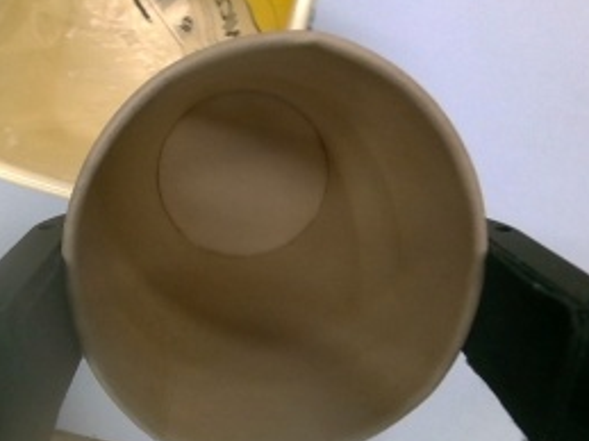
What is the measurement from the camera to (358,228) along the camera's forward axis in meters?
0.125

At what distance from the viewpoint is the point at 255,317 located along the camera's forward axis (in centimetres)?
12.3

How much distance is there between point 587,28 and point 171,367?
428mm

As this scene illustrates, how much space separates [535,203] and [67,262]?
423 mm

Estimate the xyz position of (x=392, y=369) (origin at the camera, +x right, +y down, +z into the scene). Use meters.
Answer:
(0.017, 0.026, 0.090)

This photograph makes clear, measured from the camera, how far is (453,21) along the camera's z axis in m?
0.385

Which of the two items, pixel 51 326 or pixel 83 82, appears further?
pixel 83 82

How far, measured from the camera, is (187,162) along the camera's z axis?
149mm

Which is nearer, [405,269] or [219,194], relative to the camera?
[405,269]

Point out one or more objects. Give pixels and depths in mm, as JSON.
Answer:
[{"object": "empty cup", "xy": [276, 280], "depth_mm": 142}, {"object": "tub", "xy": [37, 76], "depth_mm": 299}]

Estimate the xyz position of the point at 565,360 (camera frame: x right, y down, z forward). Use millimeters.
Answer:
(36, 19, 74)

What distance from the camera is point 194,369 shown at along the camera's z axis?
0.309 feet

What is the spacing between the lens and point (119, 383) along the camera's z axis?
0.255ft

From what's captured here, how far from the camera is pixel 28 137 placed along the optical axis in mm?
272

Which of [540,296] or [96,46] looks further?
[96,46]

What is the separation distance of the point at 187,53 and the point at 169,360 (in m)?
0.301

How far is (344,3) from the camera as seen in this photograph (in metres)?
0.371
